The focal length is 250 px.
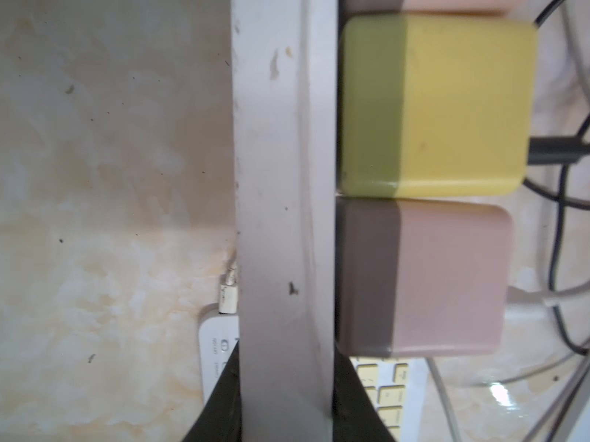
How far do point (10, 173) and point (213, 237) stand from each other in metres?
0.10

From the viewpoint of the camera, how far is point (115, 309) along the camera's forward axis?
14.2 cm

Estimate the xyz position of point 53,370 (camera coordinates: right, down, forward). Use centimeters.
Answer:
(-14.7, 8.5, 14.6)

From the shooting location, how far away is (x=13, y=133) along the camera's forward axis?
11.3cm

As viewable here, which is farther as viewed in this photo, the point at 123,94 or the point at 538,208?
the point at 538,208

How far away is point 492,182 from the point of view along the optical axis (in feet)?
0.23

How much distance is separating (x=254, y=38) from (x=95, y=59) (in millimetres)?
108

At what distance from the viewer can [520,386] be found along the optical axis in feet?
0.64

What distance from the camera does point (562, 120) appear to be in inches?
5.79

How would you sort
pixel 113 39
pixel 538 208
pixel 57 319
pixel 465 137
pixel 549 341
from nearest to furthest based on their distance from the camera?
pixel 465 137
pixel 113 39
pixel 57 319
pixel 538 208
pixel 549 341

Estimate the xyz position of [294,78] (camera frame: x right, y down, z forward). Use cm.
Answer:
(0.0, -3.1, 5.5)

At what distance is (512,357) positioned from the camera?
0.19 metres

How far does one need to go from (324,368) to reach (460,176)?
60 mm

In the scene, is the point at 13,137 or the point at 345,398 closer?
the point at 345,398

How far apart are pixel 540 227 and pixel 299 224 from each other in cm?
18.5

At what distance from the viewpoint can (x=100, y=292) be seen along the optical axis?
13.8 cm

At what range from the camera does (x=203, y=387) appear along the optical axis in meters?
0.16

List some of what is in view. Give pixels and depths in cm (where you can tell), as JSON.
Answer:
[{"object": "white power strip", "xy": [283, 230], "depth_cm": 6.0}, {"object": "pink adapter", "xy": [425, 280]}, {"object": "white plug", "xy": [227, 298], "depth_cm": 14.5}, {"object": "yellow adapter", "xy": [436, 108], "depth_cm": 6.4}]
